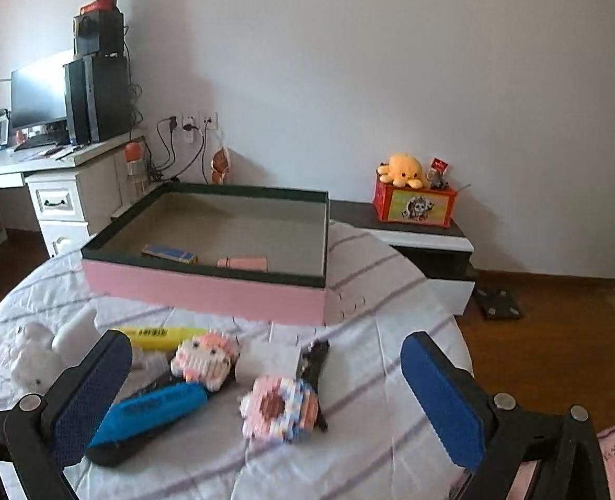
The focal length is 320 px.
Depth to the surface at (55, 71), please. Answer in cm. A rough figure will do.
Roughly 99 centimetres.
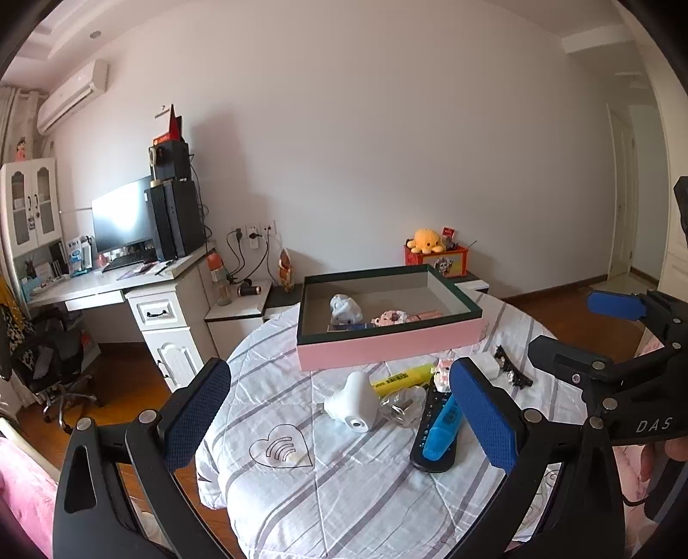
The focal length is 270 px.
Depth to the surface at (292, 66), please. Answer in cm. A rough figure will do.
Roughly 109 centimetres.
